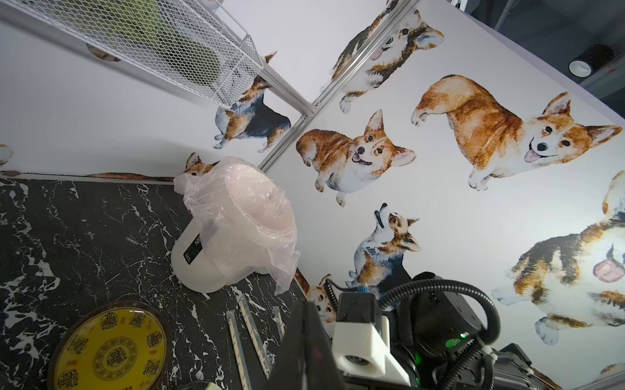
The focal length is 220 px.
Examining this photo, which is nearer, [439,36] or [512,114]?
[512,114]

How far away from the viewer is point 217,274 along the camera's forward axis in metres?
0.466

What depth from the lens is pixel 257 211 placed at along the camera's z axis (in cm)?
52.4

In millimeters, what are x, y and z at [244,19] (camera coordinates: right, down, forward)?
(-132, -345, 469)

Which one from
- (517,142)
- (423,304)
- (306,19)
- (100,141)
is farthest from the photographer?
(517,142)

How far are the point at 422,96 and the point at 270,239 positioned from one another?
642mm

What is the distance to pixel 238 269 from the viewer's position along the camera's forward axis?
0.386m

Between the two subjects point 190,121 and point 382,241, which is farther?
point 382,241

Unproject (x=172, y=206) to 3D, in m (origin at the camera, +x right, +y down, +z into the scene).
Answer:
(-0.367, 0.041, 0.600)

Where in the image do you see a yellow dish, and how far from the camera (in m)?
(111, 351), 0.336 m

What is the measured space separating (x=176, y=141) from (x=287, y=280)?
1.532 ft

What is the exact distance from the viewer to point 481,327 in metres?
0.219

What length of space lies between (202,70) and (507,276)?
850mm

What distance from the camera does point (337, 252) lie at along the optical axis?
0.803 metres

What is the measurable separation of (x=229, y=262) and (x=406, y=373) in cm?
36.4

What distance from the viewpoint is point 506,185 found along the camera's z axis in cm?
59.9

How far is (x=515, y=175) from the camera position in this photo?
1.944ft

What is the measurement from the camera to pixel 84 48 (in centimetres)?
36.1
